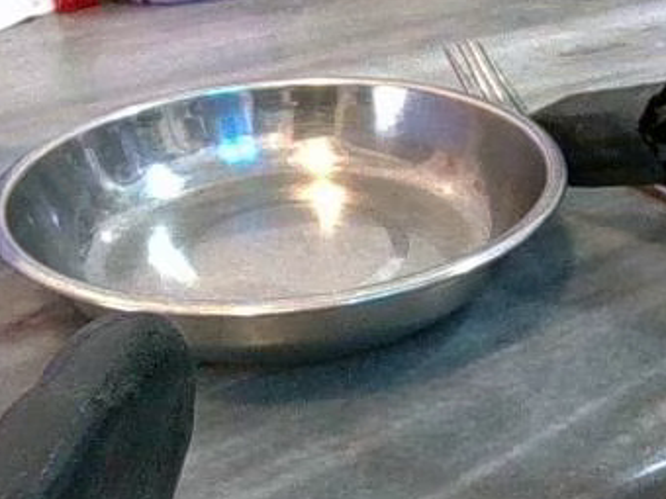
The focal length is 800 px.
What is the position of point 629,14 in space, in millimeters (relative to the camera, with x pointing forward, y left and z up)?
(497, -186, 147)

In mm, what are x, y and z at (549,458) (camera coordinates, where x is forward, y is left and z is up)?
(168, -47, -46)

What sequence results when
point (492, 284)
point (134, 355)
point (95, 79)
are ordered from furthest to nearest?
point (95, 79) > point (492, 284) > point (134, 355)

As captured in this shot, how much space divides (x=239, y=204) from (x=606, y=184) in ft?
0.396

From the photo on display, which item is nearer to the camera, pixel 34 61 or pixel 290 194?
pixel 290 194

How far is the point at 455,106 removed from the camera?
274 mm

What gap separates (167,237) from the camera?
0.845 ft

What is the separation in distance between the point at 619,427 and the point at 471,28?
0.361 metres

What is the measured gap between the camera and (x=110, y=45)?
509mm

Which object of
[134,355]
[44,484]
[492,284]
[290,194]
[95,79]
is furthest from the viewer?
[95,79]

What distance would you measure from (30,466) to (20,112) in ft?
1.203

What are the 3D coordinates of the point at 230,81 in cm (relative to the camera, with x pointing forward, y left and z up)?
(42.6, 5.2, 8.6)

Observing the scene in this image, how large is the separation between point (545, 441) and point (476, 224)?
0.299 feet

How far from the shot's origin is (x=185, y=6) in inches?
23.21

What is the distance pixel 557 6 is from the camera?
0.528 m

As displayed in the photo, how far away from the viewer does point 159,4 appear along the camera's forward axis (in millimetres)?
599

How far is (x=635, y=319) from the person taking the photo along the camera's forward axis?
0.208 m

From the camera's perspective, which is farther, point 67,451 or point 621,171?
point 621,171

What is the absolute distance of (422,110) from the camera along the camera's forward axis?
281 millimetres

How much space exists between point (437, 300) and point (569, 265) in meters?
0.070

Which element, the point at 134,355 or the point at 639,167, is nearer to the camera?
the point at 134,355

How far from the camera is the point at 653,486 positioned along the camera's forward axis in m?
0.162

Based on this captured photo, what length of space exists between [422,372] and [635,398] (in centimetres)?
5.2
